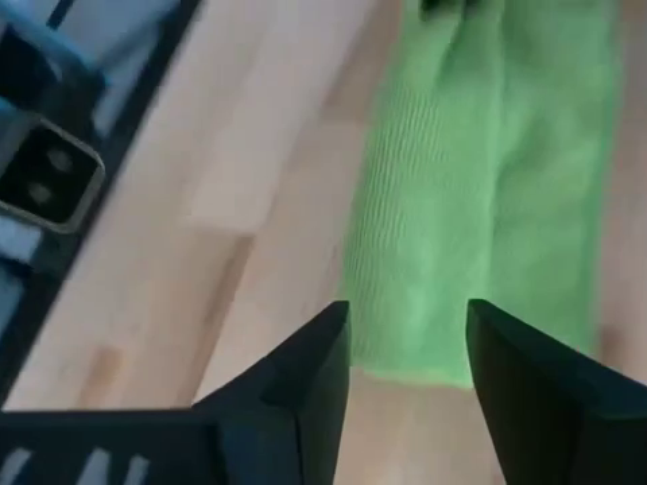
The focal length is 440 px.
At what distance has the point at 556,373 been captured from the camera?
0.208ft

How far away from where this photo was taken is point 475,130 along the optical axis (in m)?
0.173

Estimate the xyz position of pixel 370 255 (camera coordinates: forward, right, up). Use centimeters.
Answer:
(16.9, 1.9, -0.5)

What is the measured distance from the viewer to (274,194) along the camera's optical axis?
0.640 feet

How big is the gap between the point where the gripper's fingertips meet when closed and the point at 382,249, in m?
0.062

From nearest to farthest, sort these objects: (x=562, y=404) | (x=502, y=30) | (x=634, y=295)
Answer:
(x=562, y=404)
(x=634, y=295)
(x=502, y=30)

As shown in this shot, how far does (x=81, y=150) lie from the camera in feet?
0.724

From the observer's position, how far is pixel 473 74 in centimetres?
18.1

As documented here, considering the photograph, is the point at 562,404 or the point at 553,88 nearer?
the point at 562,404

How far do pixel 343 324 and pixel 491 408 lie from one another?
0.114 feet

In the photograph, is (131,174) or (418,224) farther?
(131,174)

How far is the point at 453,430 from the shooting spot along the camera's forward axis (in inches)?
5.85

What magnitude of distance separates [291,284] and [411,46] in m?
0.118

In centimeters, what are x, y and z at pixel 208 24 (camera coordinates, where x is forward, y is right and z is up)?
(24.4, -6.2, 11.9)

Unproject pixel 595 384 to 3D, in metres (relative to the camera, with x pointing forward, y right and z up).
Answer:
(0.059, 0.039, -0.021)

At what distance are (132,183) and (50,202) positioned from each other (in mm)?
36

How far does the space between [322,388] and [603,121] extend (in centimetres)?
16.2

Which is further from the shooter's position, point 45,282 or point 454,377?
point 45,282

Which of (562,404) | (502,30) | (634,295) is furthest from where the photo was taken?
(502,30)

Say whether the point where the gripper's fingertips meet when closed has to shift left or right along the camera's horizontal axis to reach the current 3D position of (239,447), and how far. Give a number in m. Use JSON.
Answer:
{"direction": "left", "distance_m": 0.029}

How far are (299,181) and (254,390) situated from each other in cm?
13.9

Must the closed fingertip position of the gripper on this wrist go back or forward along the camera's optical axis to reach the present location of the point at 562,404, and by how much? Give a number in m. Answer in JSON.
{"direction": "back", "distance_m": 0.048}

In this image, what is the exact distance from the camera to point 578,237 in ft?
0.510

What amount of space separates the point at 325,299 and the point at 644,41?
0.170 metres

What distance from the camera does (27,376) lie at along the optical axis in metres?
0.209

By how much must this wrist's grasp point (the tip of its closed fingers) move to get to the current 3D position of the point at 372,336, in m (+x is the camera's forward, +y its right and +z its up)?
(0.054, -0.003, -0.016)

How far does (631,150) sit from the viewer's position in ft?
0.516
